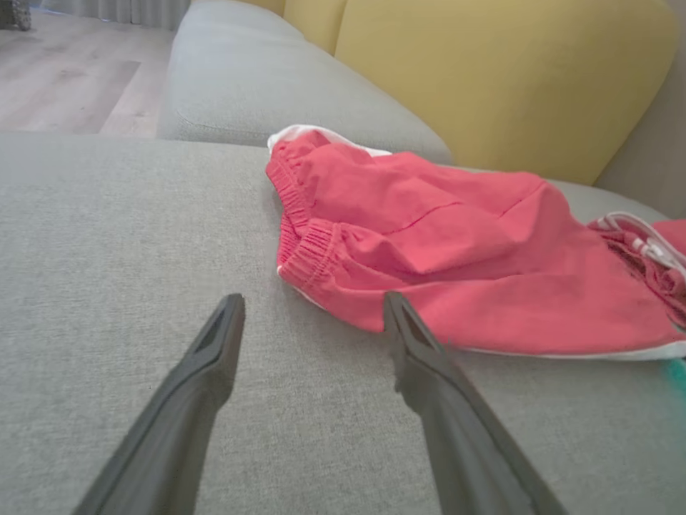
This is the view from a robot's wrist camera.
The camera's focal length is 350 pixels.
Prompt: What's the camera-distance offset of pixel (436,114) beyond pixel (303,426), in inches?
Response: 27.2

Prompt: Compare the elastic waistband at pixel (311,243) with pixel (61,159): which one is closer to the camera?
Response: elastic waistband at pixel (311,243)

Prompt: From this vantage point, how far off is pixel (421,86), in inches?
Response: 35.8

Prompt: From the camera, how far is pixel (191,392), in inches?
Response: 2.7

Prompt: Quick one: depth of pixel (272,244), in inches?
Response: 9.6

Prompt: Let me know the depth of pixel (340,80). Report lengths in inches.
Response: 33.3

